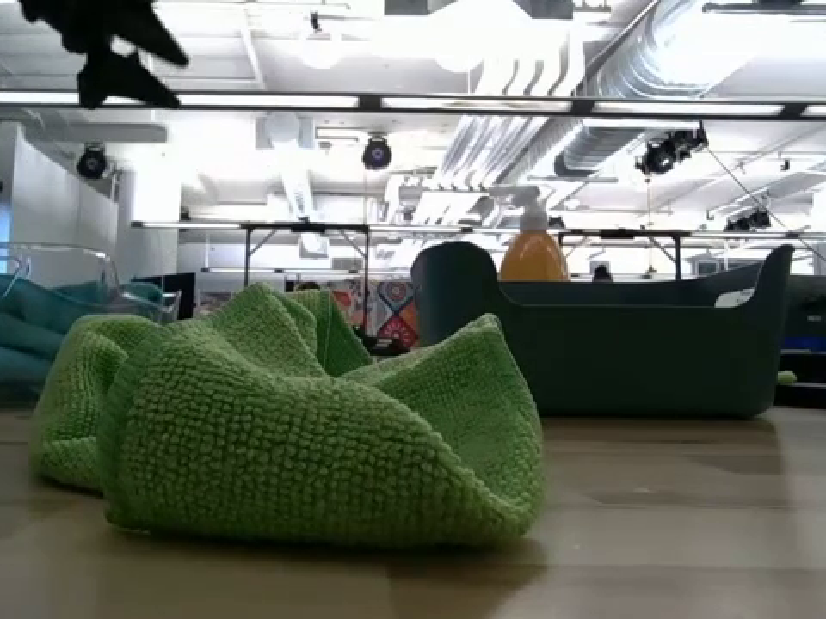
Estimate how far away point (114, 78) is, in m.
0.52
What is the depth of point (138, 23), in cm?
46.8
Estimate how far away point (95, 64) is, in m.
0.53
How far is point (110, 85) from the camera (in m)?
0.52
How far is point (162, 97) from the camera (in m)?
0.53
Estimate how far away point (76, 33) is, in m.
0.50
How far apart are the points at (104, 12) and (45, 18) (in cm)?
7.7
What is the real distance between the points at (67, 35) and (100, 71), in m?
0.04
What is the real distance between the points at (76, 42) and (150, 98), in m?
0.07
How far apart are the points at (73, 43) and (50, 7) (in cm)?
3.1
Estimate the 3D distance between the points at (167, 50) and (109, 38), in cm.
7.7
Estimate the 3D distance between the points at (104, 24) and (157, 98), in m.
0.08
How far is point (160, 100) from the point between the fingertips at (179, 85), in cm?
2.9
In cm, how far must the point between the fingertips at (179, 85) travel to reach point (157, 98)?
3.1
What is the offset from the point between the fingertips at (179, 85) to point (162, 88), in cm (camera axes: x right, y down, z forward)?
-2.3, -0.6, 2.2
